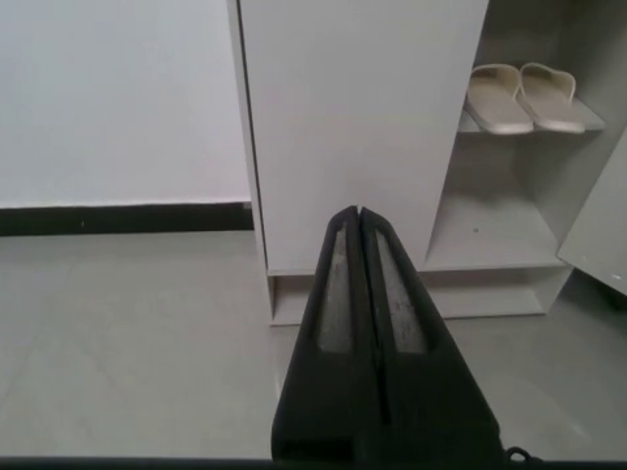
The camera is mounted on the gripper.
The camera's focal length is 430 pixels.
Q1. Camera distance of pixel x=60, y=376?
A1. 75.0 centimeters.

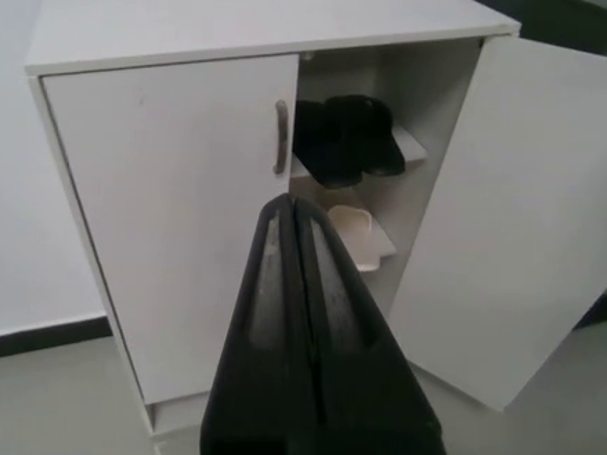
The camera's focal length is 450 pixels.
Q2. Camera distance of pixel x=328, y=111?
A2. 76.5 centimeters.

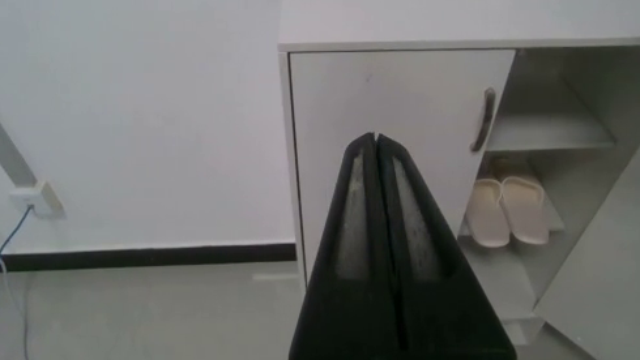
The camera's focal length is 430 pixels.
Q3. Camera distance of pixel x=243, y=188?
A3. 103.7 centimeters.

